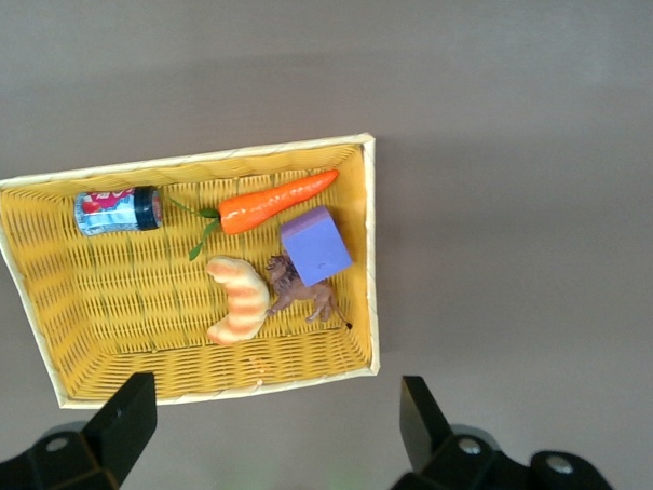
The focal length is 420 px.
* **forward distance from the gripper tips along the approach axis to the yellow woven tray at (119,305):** 13.8 in
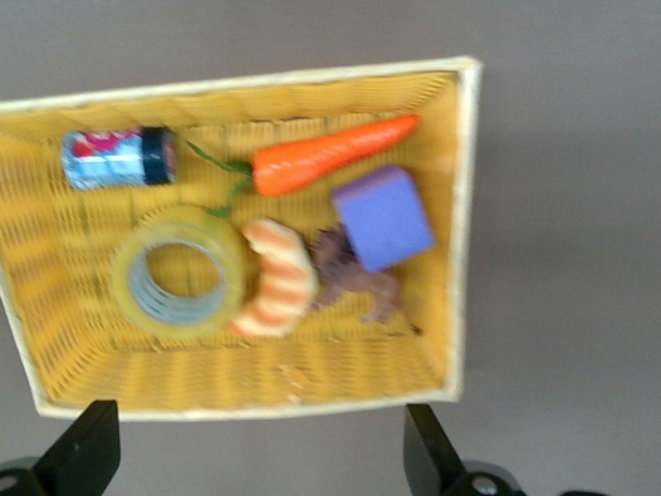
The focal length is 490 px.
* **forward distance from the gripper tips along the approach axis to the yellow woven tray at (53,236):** 11.4 in
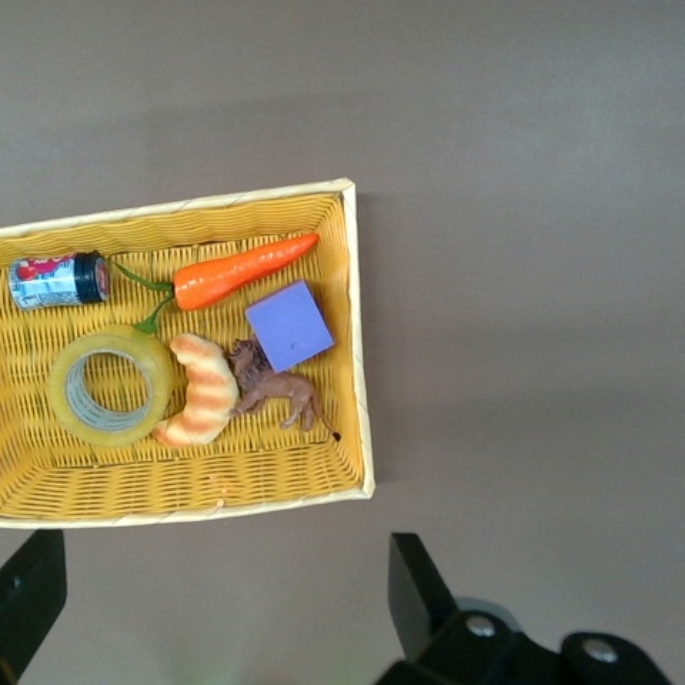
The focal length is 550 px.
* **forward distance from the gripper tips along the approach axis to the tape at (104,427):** 14.4 in
